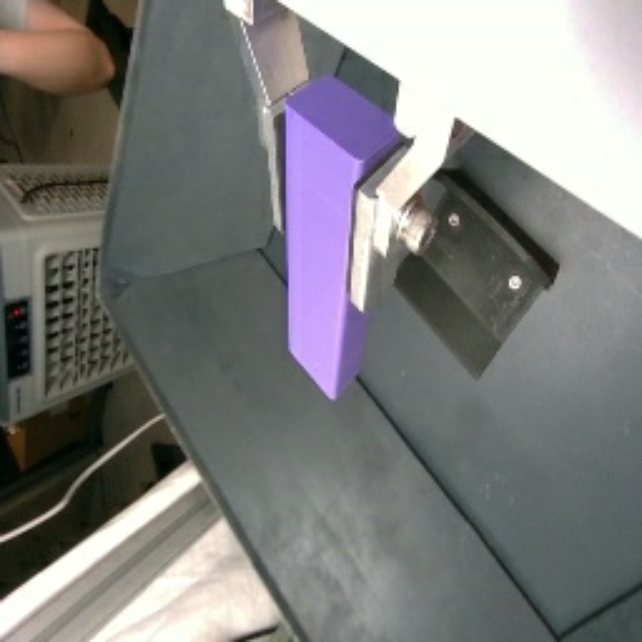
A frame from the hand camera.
Prompt: What's the camera depth reading for the spot at pixel (302, 598)? Tell me briefly.
Response: Somewhere near 0.448 m.

Prompt: Find the difference in distance from the camera, the spot at pixel (216, 201) versus the spot at pixel (282, 171). Answer in a sentence.
Response: I'd say 0.384 m.

Prompt: Tell me: the spot at pixel (339, 171) or the spot at pixel (139, 618), which is nearer the camera? Tell me briefly.
Response: Should be the spot at pixel (339, 171).

Prompt: At what distance from the camera does the spot at pixel (633, 277) appear? Tell me briefly.
Response: Close to 0.335 m.

Prompt: depth from camera for the spot at pixel (209, 131)
Tell me briefly.
Response: Somewhere near 0.480 m.

Prompt: What is the Euclidean distance between the spot at pixel (209, 131) and the spot at pixel (139, 618)? Answer in a sentence.
Response: I get 0.448 m.

Prompt: What's the spatial distance between the spot at pixel (633, 277) and the spot at pixel (282, 171)? Tell me briefly.
Response: Straight line: 0.347 m.

